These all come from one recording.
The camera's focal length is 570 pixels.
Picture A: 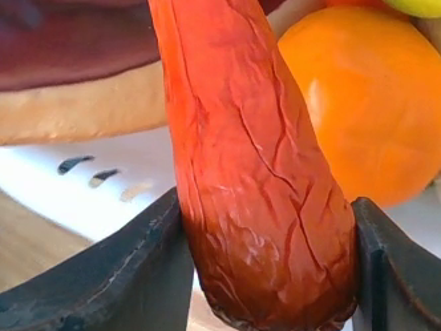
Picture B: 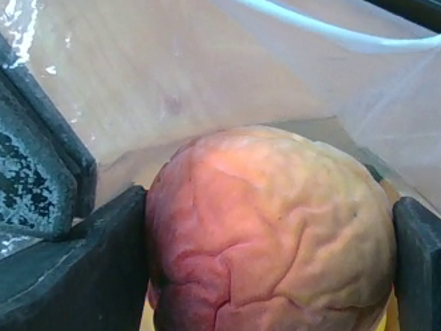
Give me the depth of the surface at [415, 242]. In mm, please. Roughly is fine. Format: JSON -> {"estimate_mm": 111}
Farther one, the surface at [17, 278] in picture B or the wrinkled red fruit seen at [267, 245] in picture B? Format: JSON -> {"estimate": "wrinkled red fruit seen at [267, 245] in picture B"}
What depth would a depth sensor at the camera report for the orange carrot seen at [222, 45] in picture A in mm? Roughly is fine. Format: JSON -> {"estimate_mm": 126}
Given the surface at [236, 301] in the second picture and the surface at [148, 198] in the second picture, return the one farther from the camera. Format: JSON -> {"estimate": "surface at [148, 198] in the second picture"}
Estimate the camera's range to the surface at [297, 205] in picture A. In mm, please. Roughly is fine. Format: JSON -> {"estimate_mm": 112}
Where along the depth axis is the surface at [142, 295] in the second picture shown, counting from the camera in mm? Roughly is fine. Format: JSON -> {"estimate_mm": 140}
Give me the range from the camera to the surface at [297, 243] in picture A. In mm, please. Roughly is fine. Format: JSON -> {"estimate_mm": 109}
